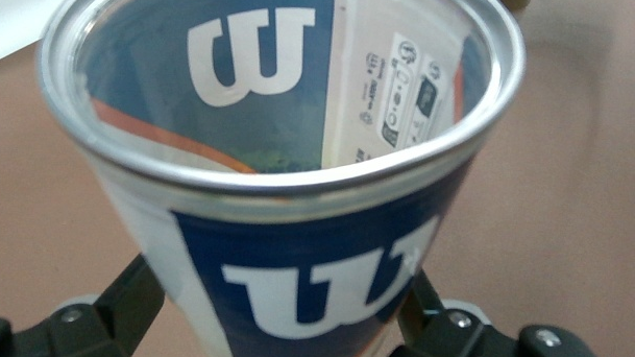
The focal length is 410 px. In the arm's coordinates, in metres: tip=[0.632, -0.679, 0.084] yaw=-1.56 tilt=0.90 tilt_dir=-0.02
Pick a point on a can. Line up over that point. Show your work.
Can: pixel (279, 142)
Where the gripper would land: (281, 343)
Offset right in the image ≈ -0.001 m
Offset up in the image ≈ 0.027 m
Image right, in the arm's axes = (cos(yaw), sin(yaw)) = (cos(-1.56), sin(-1.56)) = (0.011, -1.000)
Image up, in the arm's axes = (-sin(yaw), cos(yaw)) = (1.000, 0.011)
Move = offset right × image right + offset up × image up = -0.001 × (0.011, -1.000) + 0.027 × (1.000, 0.011) = (0.027, 0.001) m
Goal = tip + move = (0.632, -0.679) + (0.027, 0.001) = (0.659, -0.678) m
Distance to move = √(0.027² + 0.001²) = 0.027 m
Lined up to begin with (within 0.02 m)? 0.027 ≥ 0.02, so no
